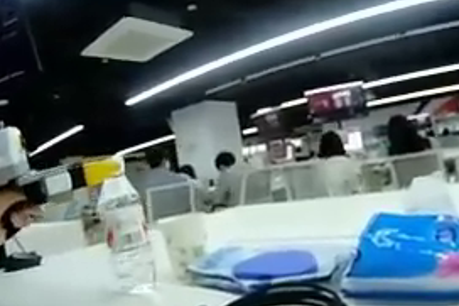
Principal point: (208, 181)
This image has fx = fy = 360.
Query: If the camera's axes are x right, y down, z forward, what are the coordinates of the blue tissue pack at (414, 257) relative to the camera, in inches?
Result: (6.2, 2.6, 11.4)
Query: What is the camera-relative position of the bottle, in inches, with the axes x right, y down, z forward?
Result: (-5.7, 1.4, 16.9)
